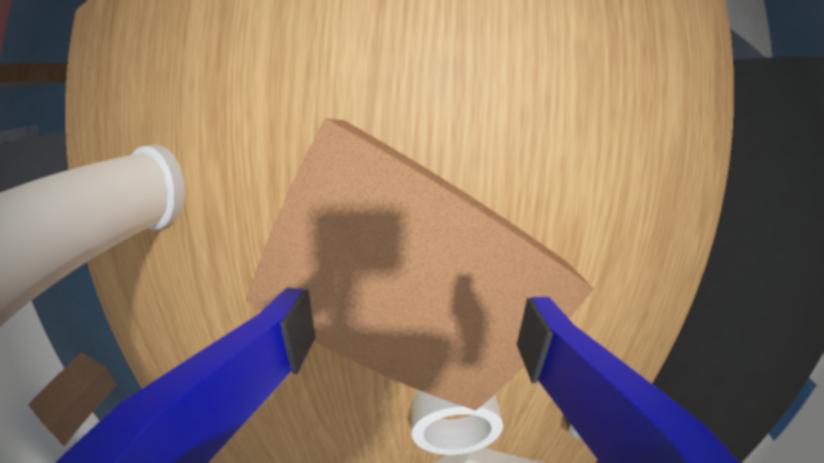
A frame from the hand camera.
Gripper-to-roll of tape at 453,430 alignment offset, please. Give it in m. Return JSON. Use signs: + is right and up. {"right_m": 0.046, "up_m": -0.273}
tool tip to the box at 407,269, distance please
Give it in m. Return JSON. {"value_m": 0.108}
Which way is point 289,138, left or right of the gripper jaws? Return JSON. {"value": "left"}
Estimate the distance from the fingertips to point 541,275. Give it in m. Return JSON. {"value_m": 0.143}
